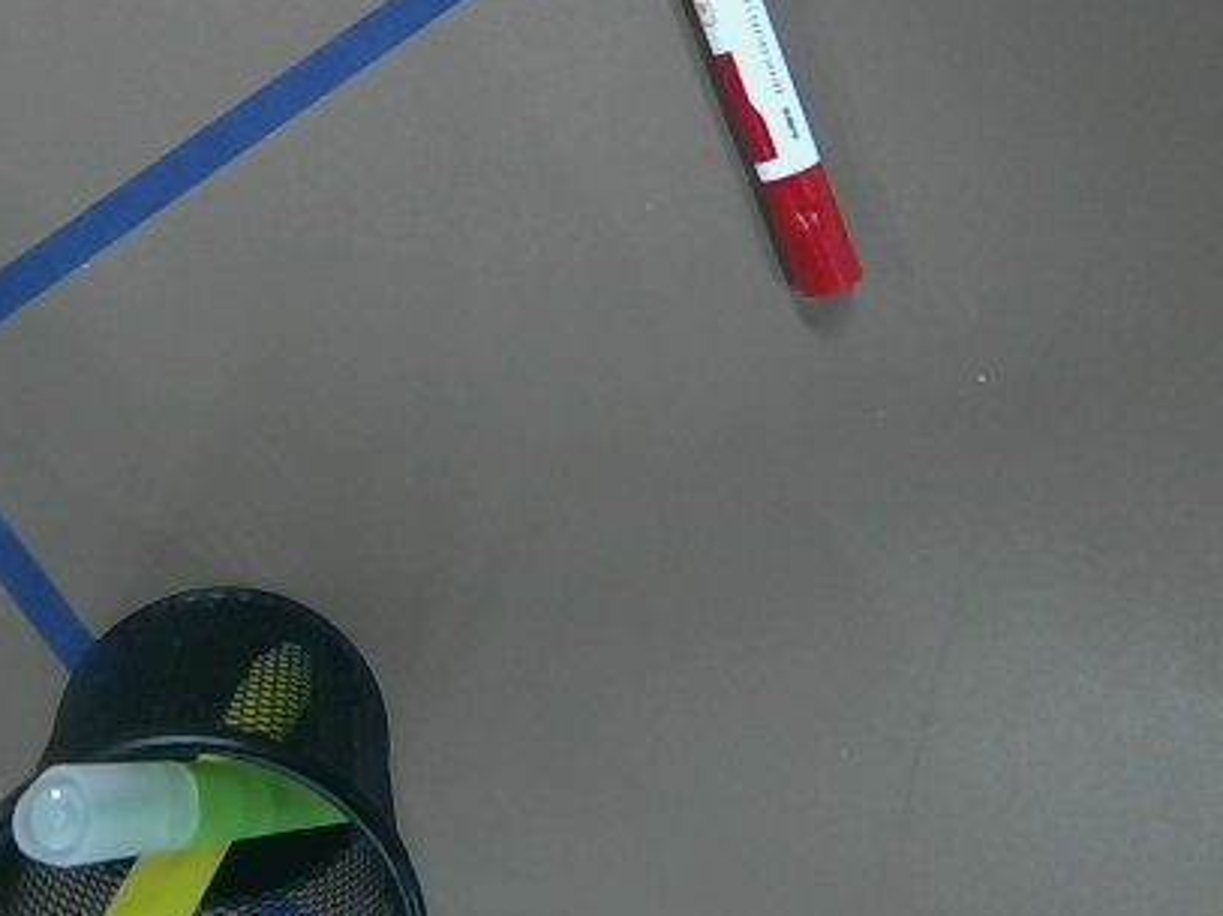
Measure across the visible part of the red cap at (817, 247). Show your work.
Physical size ≈ 3.0 cm
Endpoints: (791, 177), (834, 293)
Size in pixels = sqrt((834 - 791)^2 + (293 - 177)^2) = 124 px
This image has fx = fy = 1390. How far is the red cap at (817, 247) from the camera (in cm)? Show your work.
Depth = focal length * physical size / size in pixels = 1390 * 3.0 / 124 = 33.6 cm
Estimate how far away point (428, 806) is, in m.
0.351
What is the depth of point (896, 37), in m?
0.342
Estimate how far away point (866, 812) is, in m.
0.361
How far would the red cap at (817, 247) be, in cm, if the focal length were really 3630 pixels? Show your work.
Depth = focal length * physical size / size in pixels = 3630 * 3.0 / 124 = 87.8 cm
